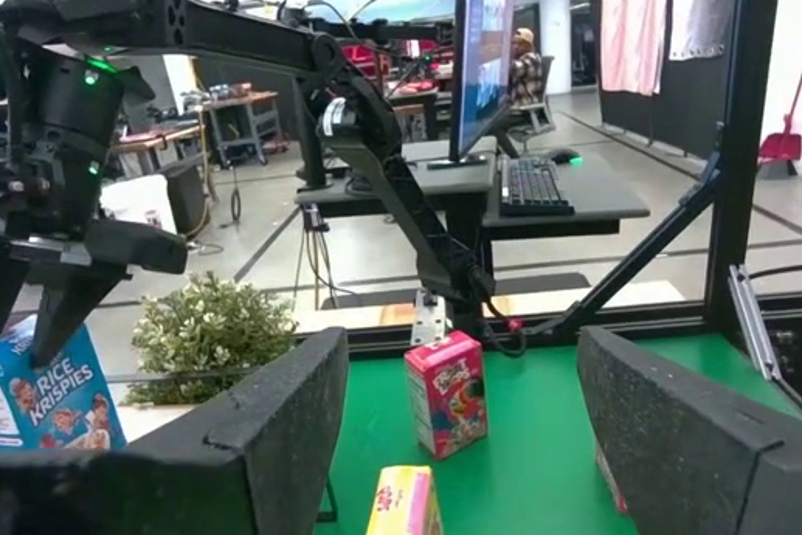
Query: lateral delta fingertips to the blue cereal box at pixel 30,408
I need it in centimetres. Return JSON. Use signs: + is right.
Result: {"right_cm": -26.1}
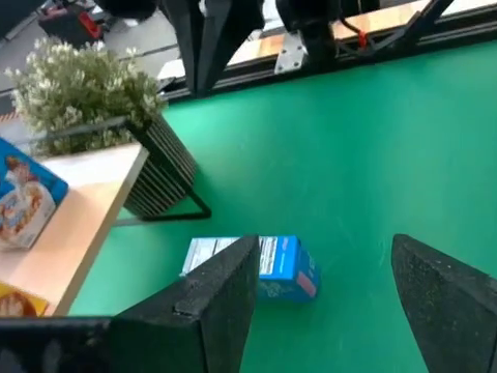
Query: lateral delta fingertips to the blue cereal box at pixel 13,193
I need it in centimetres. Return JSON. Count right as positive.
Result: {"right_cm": -25.8}
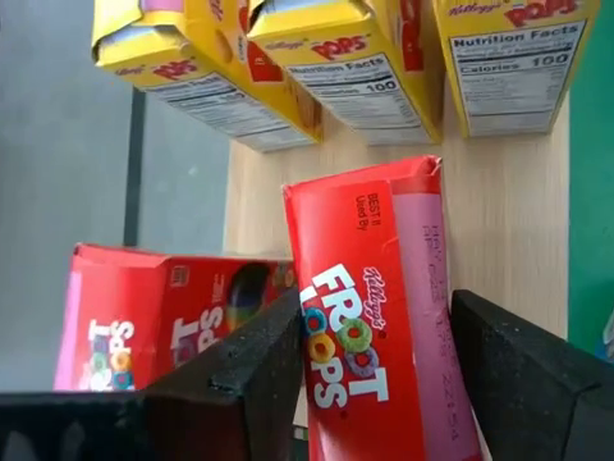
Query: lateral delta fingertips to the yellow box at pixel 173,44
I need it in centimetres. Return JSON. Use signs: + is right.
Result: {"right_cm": -6.6}
